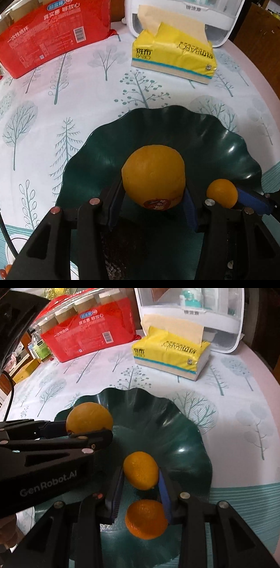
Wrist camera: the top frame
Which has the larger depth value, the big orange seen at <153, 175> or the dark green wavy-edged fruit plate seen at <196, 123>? dark green wavy-edged fruit plate
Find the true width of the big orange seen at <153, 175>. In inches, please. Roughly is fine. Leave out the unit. 2
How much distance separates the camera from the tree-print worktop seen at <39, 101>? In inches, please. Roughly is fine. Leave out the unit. 7
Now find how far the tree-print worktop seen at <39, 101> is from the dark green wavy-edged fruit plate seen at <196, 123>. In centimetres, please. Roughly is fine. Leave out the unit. 24
